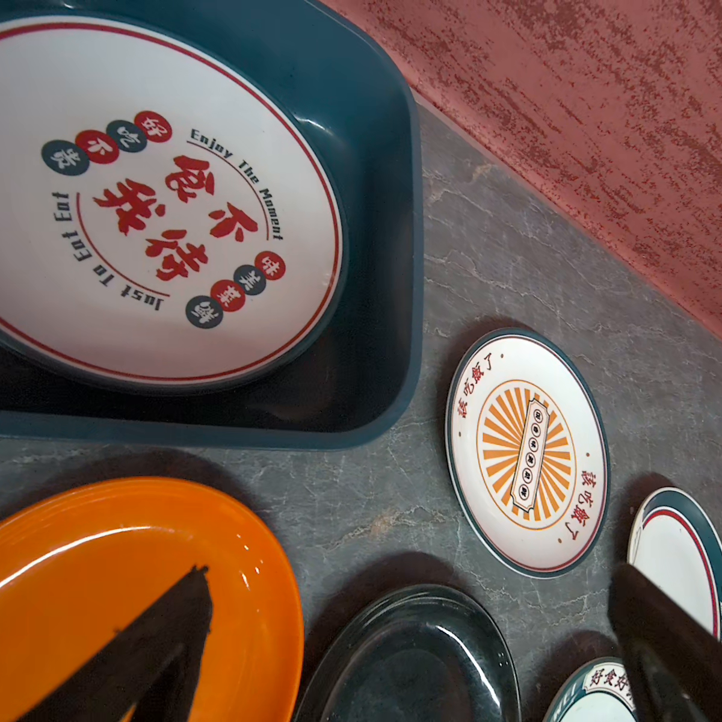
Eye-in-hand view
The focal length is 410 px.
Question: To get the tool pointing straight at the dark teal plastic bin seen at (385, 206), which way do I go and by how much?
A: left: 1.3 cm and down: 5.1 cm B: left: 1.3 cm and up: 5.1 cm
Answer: B

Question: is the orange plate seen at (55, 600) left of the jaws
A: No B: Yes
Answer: B

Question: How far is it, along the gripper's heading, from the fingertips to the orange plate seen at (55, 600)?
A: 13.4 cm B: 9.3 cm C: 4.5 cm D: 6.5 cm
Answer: C

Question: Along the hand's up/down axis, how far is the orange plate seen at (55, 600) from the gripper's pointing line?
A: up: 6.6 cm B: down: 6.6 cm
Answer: B

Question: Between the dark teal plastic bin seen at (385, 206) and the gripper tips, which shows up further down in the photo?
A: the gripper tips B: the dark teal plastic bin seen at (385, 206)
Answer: A

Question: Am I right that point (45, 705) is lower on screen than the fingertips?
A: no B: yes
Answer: B

